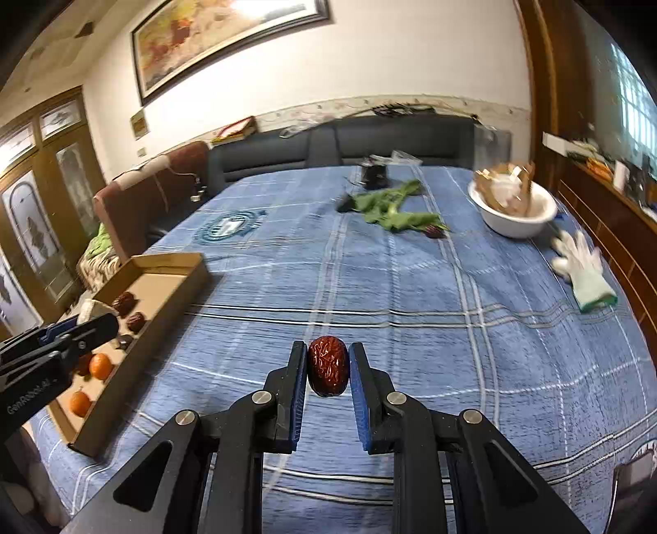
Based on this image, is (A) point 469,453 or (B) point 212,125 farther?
(B) point 212,125

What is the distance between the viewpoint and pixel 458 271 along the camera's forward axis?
0.252 metres

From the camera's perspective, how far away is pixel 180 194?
1489mm

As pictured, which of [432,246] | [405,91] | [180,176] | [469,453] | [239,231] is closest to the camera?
[469,453]

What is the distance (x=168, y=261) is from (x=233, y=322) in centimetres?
18.6

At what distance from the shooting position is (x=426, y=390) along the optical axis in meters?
0.172

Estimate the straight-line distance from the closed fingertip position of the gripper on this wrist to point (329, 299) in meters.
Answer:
0.140

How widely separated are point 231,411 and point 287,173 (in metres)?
0.717

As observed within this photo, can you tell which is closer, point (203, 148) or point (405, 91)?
point (405, 91)

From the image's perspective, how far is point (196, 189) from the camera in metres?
1.564

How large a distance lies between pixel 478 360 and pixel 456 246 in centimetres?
17.8

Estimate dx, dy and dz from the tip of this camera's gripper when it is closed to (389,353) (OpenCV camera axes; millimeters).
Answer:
(54, 23, 75)

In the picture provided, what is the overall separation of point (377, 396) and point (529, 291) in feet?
0.844

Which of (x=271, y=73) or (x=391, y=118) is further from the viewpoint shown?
(x=271, y=73)

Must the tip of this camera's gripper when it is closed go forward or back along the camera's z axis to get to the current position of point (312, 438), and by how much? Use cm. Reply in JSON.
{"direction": "forward", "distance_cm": 2.9}

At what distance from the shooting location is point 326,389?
10.6cm

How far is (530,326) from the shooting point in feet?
0.607

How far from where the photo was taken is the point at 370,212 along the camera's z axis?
15.86 inches

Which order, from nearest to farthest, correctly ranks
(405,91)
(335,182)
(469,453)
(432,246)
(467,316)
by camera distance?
(469,453), (467,316), (432,246), (335,182), (405,91)

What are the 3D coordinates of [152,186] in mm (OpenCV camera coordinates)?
(-1121, -631, 1277)

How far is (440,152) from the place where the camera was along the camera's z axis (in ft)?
3.489

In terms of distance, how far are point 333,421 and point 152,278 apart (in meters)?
0.380

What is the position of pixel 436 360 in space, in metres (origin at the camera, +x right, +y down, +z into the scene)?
(0.093, 0.065, 0.190)

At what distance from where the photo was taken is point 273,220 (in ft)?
1.478

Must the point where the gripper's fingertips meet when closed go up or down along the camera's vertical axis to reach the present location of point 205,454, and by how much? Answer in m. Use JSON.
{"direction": "down", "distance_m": 0.018}

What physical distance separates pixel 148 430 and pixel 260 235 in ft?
1.105

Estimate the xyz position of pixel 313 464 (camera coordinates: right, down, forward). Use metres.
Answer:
(-0.007, 0.125, 0.141)
